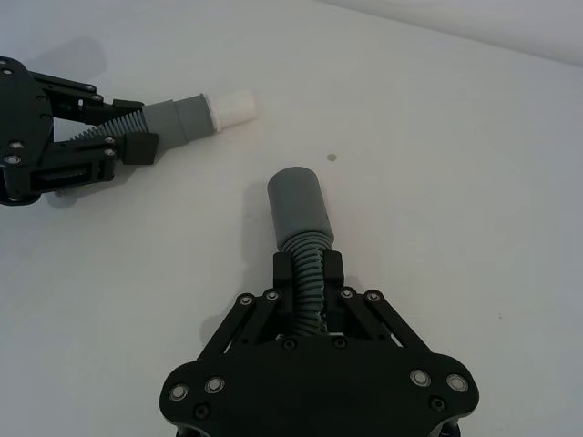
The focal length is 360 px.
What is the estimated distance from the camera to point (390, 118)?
21.3cm

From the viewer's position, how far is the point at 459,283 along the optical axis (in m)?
0.16

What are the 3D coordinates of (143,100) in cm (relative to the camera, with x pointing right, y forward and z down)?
(-9.5, 22.5, -7.5)

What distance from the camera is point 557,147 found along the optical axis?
0.20 metres

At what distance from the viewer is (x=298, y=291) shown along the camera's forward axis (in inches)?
6.24

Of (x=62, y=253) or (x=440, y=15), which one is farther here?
(x=440, y=15)

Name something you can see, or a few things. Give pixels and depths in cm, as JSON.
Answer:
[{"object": "wider socket collar", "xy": [299, 206], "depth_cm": 17.4}]

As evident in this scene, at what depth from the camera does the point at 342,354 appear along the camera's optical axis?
0.354 ft

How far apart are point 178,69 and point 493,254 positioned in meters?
0.22

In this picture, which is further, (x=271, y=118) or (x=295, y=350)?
(x=271, y=118)

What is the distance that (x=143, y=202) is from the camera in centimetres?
18.7

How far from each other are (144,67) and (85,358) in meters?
0.18

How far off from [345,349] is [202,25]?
0.25m

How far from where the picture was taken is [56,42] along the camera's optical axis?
10.04 inches

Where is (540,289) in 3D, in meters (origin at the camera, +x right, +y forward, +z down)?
(0.112, 0.160, 0.032)

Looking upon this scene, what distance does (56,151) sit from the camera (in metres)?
0.15

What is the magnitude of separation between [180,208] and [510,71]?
0.23 meters

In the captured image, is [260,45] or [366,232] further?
[260,45]
